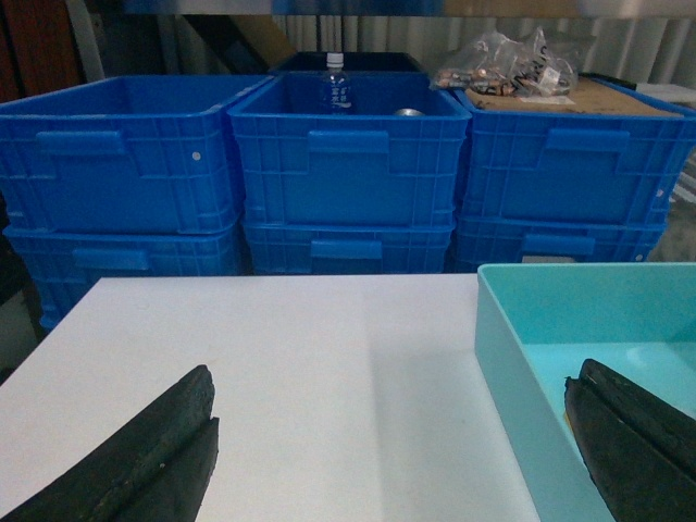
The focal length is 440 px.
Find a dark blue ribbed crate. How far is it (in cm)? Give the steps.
Location: (66, 263)
Opposite edges: (31, 277), (240, 273)
Span in the image = sqrt((240 - 31)^2 + (277 - 273)^2) = 209 px
Real span: about 30.0 cm
Distance = focal length * real span / span in the image = 440 * 30.0 / 209 = 63.2 cm
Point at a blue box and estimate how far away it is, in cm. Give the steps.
Location: (371, 168)
Opposite edges: (240, 150), (459, 150)
Span in the image = 459 - 240 = 219 px
Real span: about 28.5 cm
Distance = focal length * real span / span in the image = 440 * 28.5 / 219 = 57.3 cm
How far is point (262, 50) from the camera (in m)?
1.310
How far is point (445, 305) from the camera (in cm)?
55.2
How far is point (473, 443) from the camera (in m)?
0.374
